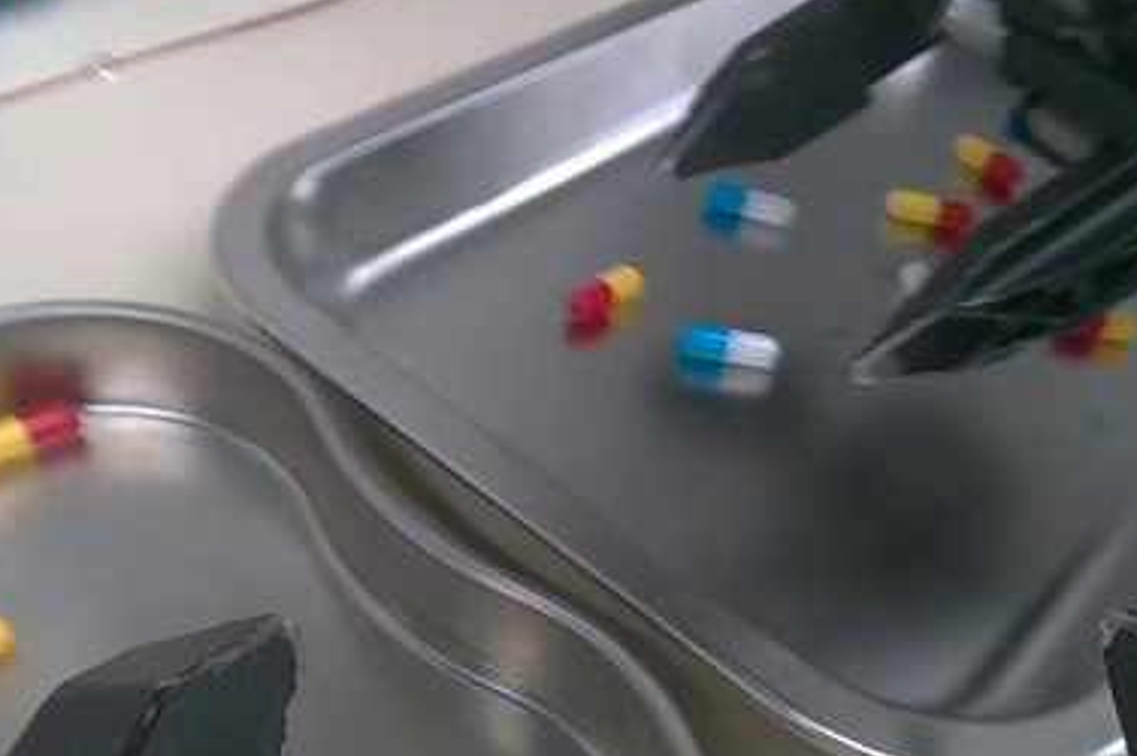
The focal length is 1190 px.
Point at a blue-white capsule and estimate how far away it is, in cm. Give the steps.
Location: (724, 355)
Endpoints: (674, 351), (775, 372)
Span in the image = sqrt((775 - 674)**2 + (372 - 351)**2) = 103 px
True span ~ 2.3 cm
Depth = focal length * true span / span in the image = 1190 * 2.3 / 103 = 26.6 cm
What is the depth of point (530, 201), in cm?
29.9
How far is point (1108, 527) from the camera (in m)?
0.239
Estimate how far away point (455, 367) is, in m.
0.252
